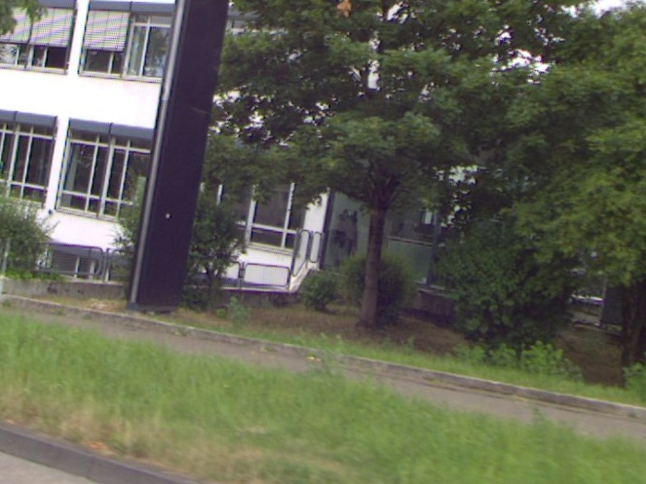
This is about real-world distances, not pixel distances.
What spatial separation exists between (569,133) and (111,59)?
693 inches

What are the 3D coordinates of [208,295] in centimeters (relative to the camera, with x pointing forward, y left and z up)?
(1784, 217, -97)

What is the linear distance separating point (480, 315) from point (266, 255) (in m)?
11.3

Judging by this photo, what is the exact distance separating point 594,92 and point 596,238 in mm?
1996

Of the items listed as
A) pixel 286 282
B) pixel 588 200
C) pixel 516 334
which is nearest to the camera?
pixel 588 200

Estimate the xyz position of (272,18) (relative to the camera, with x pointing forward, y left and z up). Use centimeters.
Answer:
(1811, 98, 407)

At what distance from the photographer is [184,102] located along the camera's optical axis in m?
14.7

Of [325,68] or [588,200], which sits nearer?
[588,200]

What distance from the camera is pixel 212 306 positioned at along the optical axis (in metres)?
18.0

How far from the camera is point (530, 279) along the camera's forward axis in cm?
1586

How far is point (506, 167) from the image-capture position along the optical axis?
15.8 meters

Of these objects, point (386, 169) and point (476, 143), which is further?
point (386, 169)

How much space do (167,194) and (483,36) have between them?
5867 mm

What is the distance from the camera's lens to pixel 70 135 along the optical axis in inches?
1163

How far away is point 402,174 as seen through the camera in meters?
17.7

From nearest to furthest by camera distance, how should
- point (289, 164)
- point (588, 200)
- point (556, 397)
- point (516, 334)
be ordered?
point (556, 397), point (588, 200), point (289, 164), point (516, 334)

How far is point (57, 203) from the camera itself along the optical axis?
29.5 m

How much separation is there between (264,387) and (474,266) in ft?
28.8

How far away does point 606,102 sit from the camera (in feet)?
46.7

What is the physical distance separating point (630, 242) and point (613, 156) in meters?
1.26

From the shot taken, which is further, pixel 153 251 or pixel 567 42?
pixel 567 42

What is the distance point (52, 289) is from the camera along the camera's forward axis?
1547 centimetres

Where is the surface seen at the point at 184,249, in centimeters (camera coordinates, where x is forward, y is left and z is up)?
(1514, 222, -12)
